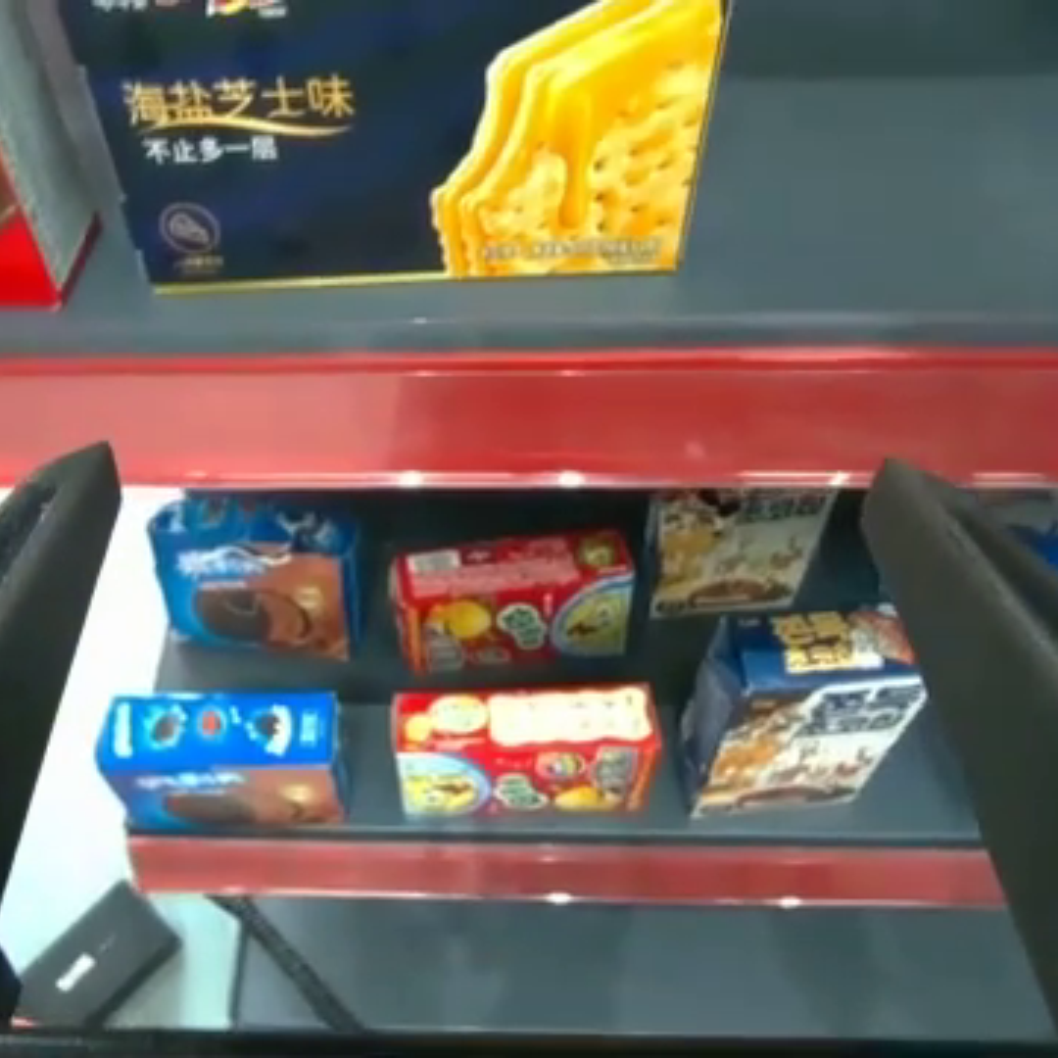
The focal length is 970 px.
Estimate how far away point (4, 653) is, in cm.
9.3
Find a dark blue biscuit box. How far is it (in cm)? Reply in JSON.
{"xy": [210, 759], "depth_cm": 54.4}
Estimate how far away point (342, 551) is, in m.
0.575
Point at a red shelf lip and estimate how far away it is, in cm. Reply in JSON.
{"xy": [606, 415], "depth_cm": 27.1}
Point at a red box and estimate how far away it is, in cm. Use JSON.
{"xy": [504, 601], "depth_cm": 59.2}
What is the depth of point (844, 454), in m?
0.277
